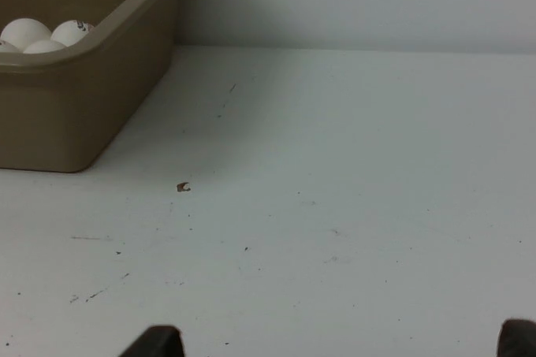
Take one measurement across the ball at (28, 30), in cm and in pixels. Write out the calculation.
Physical span ≈ 3.1 cm
Edge pixels: (4, 40), (43, 24)
Span in pixels = √((43 - 4)² + (40 - 24)²) = 42 px
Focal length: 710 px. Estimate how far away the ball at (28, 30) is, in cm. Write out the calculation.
Depth = focal length × physical span / span in pixels = 710 × 3.1 / 42 = 52.4 cm
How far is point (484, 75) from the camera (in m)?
0.545
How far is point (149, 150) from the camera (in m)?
0.469
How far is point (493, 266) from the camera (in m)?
0.363
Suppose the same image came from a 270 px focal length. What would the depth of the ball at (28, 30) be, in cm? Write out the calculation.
Depth = focal length × physical span / span in pixels = 270 × 3.1 / 42 = 19.9 cm
